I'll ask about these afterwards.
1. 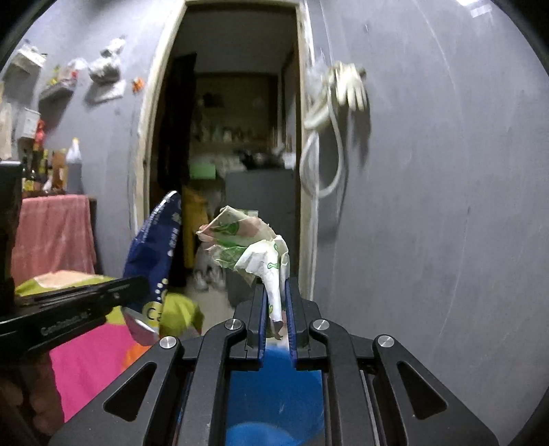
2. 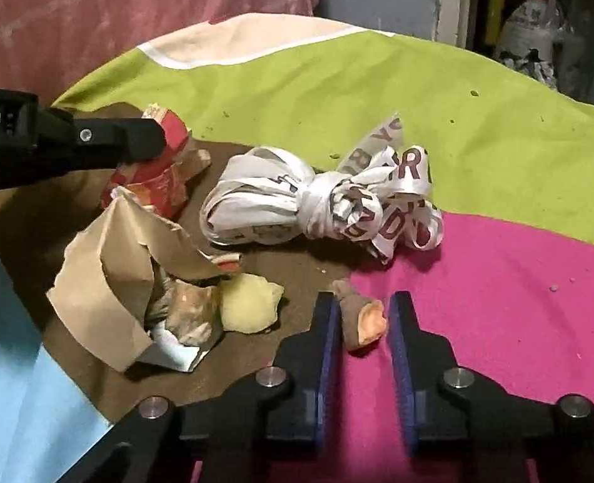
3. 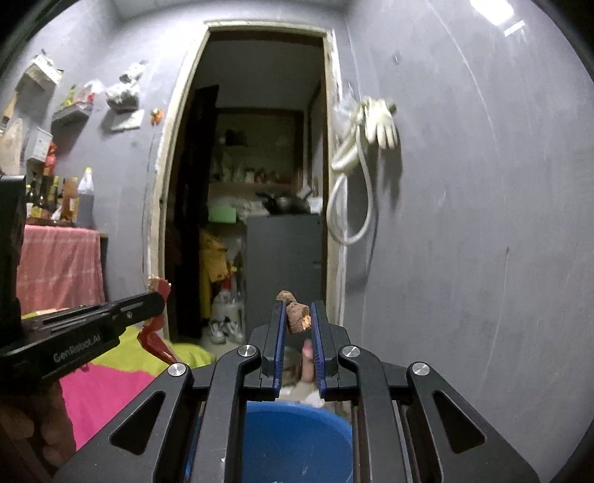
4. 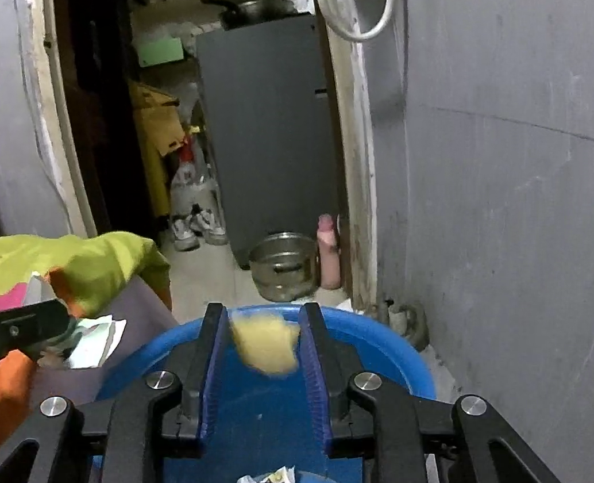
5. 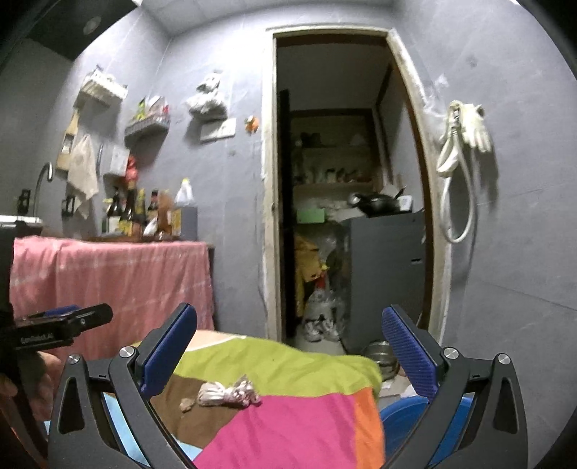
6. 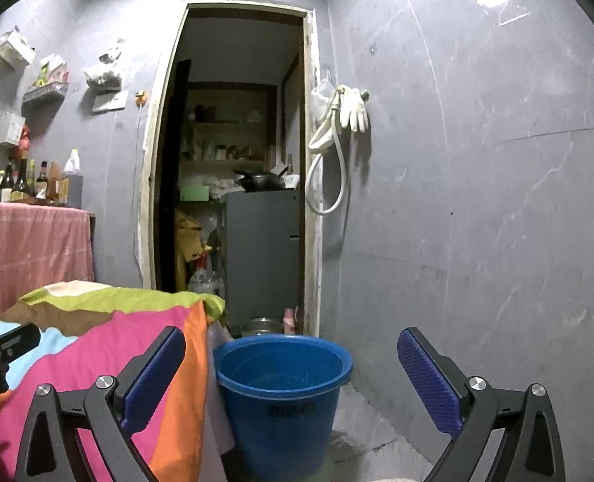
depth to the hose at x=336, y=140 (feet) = 3.0
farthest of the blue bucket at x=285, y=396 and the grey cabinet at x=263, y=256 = grey cabinet
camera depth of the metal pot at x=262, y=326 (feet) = 4.4
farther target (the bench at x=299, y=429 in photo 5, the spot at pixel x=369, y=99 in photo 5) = spot at pixel x=369, y=99 in photo 5
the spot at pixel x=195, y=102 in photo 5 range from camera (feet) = 2.6
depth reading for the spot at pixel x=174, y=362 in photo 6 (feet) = 0.3
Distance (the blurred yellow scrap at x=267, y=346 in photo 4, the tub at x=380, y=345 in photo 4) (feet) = 0.7
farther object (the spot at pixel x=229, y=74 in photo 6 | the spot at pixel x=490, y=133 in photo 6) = spot at pixel x=229, y=74 in photo 6
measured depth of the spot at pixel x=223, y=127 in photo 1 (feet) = 6.3
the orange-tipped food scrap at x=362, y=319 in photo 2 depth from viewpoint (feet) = 0.4
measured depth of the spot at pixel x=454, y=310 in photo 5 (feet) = 2.3
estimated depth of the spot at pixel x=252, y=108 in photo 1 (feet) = 6.3
